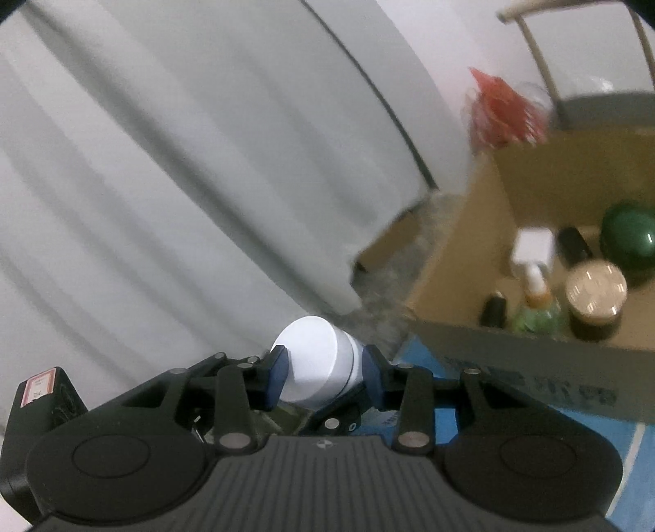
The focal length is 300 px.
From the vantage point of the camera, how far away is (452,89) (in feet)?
3.184

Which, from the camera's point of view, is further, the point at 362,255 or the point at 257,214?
the point at 362,255

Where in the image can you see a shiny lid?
(595,298)

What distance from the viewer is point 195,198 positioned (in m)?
0.884

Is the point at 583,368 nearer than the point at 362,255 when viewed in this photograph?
Yes

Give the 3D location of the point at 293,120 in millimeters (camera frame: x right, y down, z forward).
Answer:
(-120, -599, 1040)

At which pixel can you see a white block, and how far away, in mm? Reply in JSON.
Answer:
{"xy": [531, 246], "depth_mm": 270}

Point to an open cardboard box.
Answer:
(470, 326)

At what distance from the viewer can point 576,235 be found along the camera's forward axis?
252 millimetres

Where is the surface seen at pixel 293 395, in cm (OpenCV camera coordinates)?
(-1.4, 5.1, 13.0)

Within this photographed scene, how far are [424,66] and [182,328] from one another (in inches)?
51.08

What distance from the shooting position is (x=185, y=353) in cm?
102.7

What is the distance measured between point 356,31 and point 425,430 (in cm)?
132.4

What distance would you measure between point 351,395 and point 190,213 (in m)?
0.894

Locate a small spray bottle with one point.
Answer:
(536, 294)

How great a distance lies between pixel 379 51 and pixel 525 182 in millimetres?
1035

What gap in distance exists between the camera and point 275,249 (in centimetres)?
104.0

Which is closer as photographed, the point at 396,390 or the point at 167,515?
the point at 167,515

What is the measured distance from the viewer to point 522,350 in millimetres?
147

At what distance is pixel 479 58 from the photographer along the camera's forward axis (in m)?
1.059

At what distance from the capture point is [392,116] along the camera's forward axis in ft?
4.020
